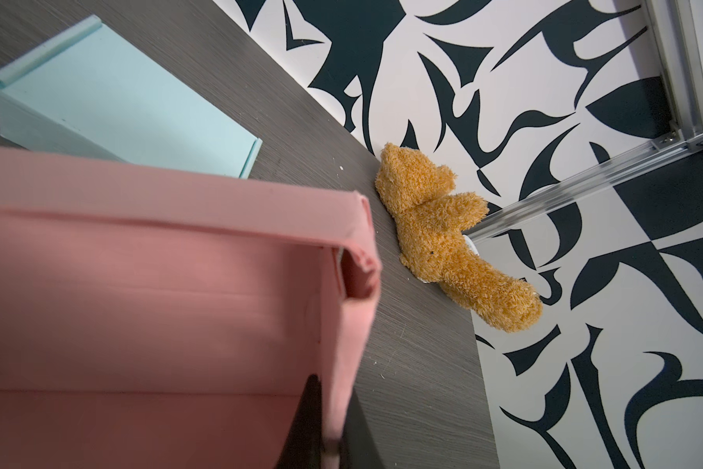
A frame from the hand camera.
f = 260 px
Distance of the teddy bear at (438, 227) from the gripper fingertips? 337 mm
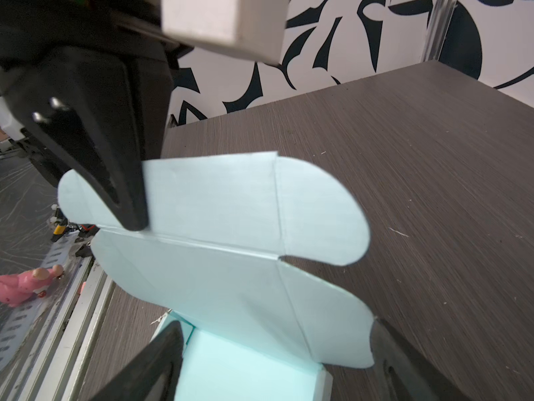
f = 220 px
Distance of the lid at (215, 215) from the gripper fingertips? 53 mm
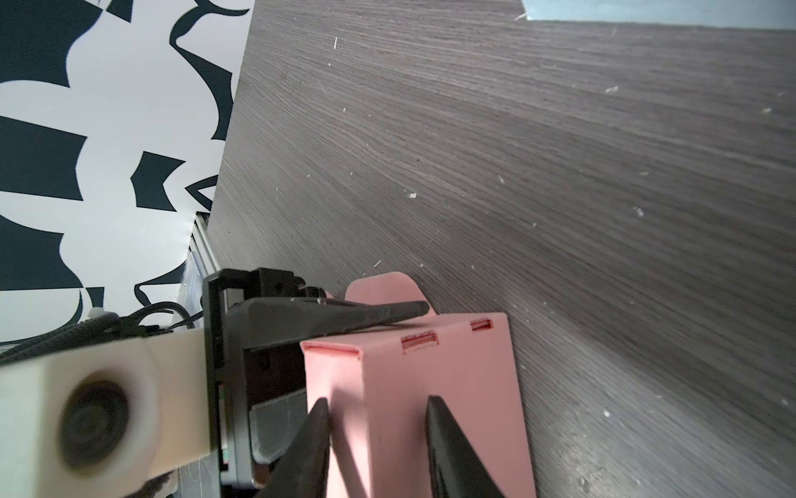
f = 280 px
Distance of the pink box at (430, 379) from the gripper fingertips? 21 mm
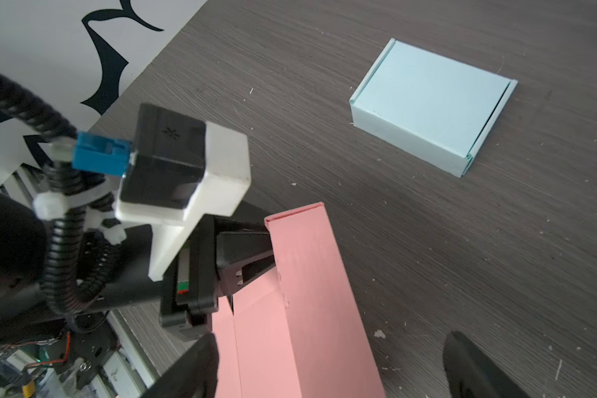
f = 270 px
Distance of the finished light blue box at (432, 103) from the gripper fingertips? 275 mm
